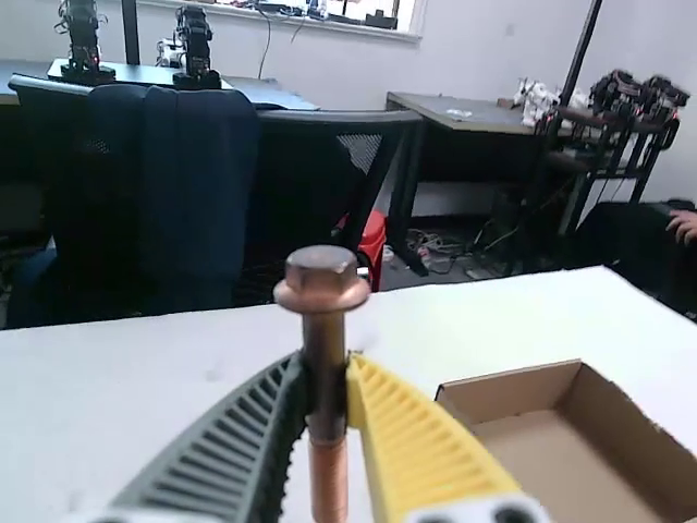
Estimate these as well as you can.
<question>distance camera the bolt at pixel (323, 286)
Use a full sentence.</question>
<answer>The depth of the bolt at pixel (323, 286) is 0.109 metres.</answer>
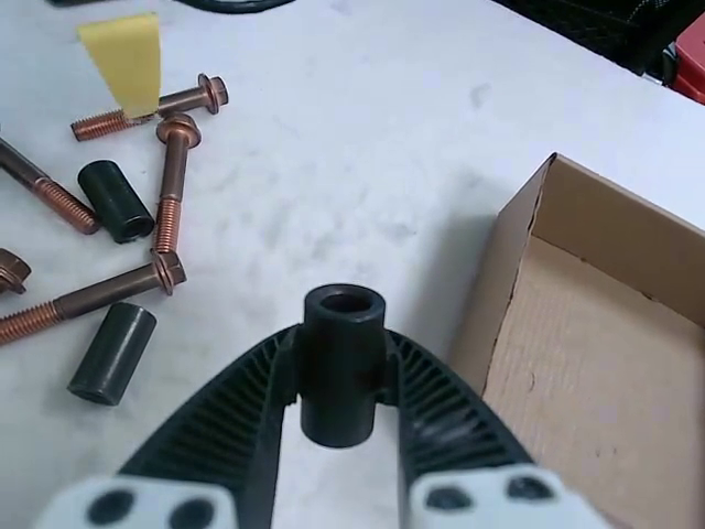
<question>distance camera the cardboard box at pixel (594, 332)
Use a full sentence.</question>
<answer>The depth of the cardboard box at pixel (594, 332) is 0.252 metres.</answer>
